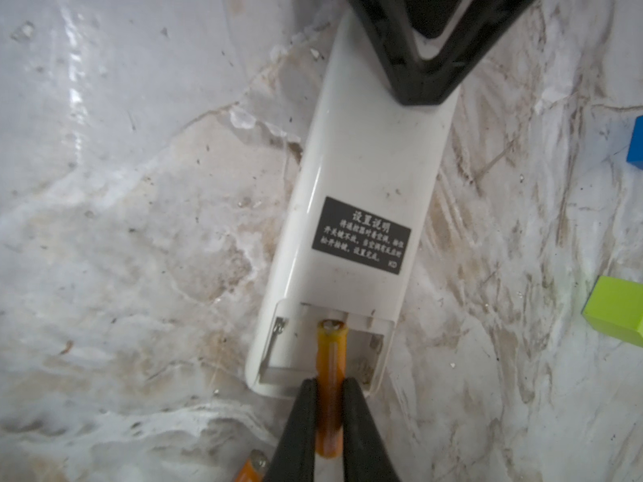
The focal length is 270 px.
> Where in 3D space is the thin orange cylindrical battery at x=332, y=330, relative to the camera? Use the camera axes x right, y up, z forward and give the answer in mm.
(1, -29, 90)
> How is the black label positioned relative to the gripper's fingertips? Answer with x, y, z in mm, where the camera axes are x right, y up, z forward.
(11, 51, 0)
